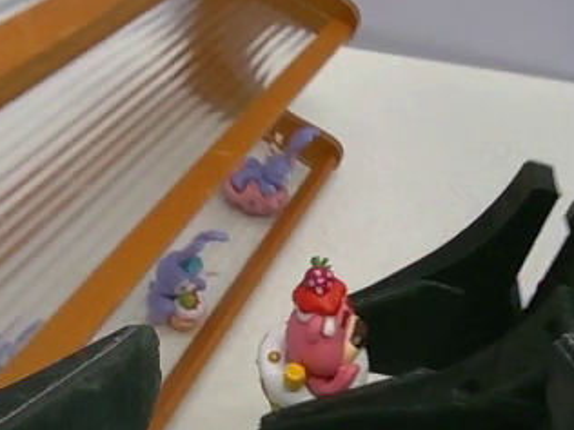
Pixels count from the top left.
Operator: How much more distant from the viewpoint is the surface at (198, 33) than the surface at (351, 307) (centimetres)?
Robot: 32 cm
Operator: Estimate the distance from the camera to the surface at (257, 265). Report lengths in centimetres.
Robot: 60 cm
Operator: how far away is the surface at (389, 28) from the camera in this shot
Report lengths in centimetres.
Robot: 95 cm
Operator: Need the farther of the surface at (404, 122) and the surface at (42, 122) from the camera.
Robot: The surface at (404, 122)
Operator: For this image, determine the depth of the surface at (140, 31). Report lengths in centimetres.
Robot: 53 cm
